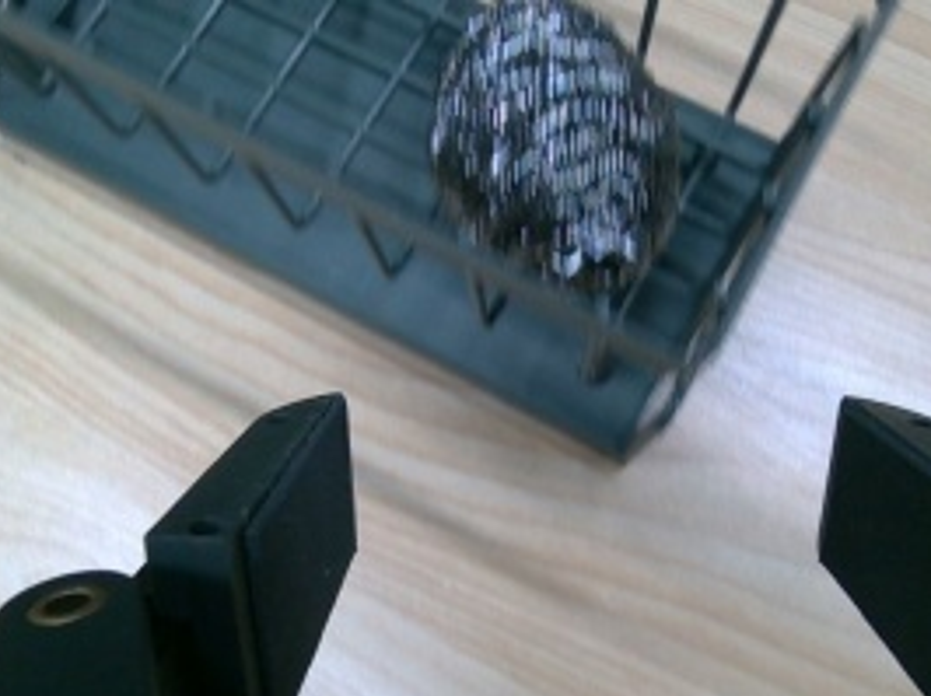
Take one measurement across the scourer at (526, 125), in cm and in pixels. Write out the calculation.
Physical size ≈ 5.7 cm
Edges: (443, 83), (680, 202)
Apparent size = √((680 - 443)² + (202 - 83)²) = 265 px
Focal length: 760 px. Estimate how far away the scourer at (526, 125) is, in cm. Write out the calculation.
Distance from the camera = focal length · physical size / apparent size = 760 · 5.7 / 265 = 16.3 cm
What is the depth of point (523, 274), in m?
0.158
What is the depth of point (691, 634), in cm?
21.6
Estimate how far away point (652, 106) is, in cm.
15.8
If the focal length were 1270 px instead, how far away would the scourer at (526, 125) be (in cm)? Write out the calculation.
Distance from the camera = focal length · physical size / apparent size = 1270 · 5.7 / 265 = 27.3 cm
